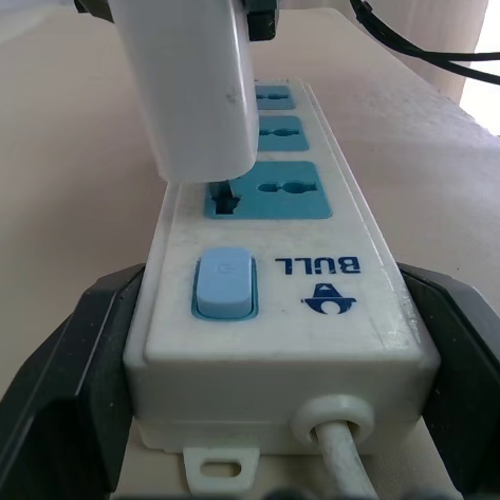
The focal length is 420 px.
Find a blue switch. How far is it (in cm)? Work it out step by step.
Pixel: (224, 298)
Endpoints: (196, 283), (253, 283)
Span in pixels = 253 - 196 = 57 px
Actual span: about 1.1 cm
Distance from the camera = focal length * actual span / span in pixels = 420 * 1.1 / 57 = 8.1 cm
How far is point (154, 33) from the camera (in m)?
0.071
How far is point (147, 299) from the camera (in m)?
0.083
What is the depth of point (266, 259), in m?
0.092
